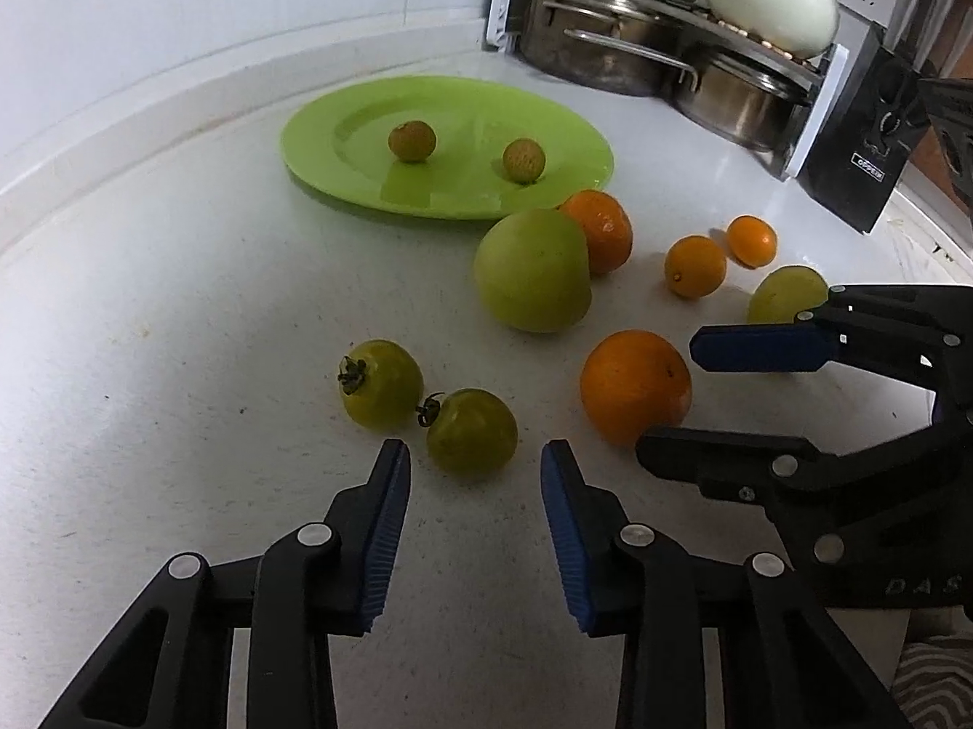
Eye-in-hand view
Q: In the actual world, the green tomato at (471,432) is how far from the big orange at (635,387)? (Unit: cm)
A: 5.3
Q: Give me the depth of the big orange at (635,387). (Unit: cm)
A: 13.5
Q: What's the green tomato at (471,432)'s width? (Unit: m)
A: 0.027
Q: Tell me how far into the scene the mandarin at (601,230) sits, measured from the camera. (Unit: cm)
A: 19.5
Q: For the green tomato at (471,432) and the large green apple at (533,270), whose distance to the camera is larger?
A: large green apple
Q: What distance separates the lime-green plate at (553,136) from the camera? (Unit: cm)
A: 30.2
